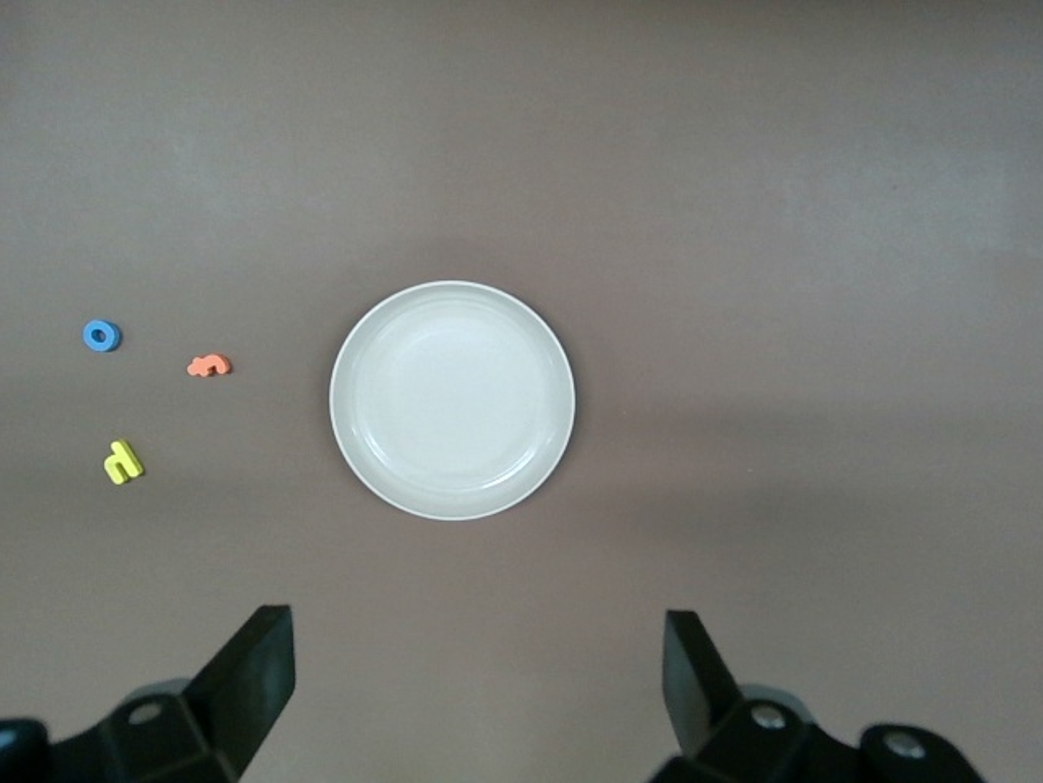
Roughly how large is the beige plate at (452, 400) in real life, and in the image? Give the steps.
True size: about 20.1 cm
Opposite edges: (330, 401), (576, 401)
Apparent size = 576 - 330 = 246 px
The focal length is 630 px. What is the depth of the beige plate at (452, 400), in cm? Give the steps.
Depth = focal length * true size / apparent size = 630 * 20.1 / 246 = 51.5 cm
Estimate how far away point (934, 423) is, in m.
0.56
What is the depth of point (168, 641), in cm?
57.0
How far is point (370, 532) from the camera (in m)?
0.56
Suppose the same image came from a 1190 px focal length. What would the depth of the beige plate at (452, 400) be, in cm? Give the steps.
Depth = focal length * true size / apparent size = 1190 * 20.1 / 246 = 97.2 cm
